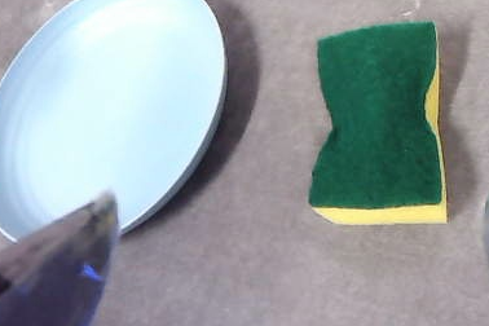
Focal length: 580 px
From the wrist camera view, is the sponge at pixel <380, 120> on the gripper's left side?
No.
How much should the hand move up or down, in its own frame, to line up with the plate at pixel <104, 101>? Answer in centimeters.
down: 8.2
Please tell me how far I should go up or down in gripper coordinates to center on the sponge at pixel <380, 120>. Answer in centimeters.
down: 4.6
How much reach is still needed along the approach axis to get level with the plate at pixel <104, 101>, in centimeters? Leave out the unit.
27.4
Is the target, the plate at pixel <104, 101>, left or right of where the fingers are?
left
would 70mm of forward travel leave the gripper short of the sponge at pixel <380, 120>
Yes.
